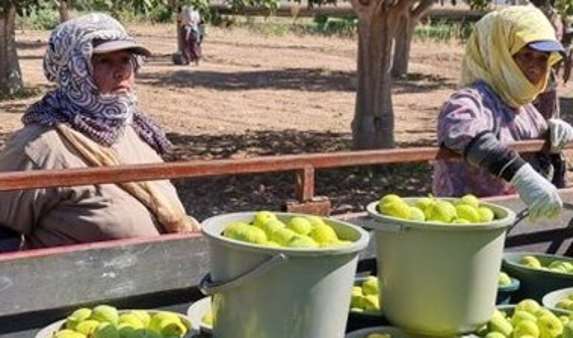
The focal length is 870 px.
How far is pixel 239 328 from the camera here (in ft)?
7.70

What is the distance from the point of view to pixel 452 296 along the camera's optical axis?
2.50 m

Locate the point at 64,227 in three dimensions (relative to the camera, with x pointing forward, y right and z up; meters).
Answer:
(3.30, -0.83, -0.22)

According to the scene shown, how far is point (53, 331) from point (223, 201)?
6.40 meters

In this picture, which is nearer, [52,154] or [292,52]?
[52,154]

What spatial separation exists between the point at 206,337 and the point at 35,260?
0.59m

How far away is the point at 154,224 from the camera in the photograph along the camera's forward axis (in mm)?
3495

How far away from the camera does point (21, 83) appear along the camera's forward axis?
1865 centimetres

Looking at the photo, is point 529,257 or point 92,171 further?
point 529,257

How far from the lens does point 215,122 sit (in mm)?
14408

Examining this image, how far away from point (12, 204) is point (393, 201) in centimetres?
149

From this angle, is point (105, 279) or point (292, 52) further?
point (292, 52)

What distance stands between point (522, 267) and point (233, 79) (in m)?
18.7

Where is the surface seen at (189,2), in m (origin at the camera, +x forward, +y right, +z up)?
(22.51, -2.45, 4.25)

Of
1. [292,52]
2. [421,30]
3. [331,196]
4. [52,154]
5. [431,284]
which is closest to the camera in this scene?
[431,284]

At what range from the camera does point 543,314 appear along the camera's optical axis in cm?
287

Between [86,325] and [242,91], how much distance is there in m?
16.8

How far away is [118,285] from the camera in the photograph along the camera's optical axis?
2981 millimetres

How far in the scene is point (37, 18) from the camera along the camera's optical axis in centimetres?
5019

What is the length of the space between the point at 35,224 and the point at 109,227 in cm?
28

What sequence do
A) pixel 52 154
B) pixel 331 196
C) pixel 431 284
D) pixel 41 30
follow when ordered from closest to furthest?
pixel 431 284
pixel 52 154
pixel 331 196
pixel 41 30

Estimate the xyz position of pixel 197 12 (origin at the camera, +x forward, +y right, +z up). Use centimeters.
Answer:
(2560, -257, 454)

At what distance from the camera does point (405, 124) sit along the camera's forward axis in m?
14.8
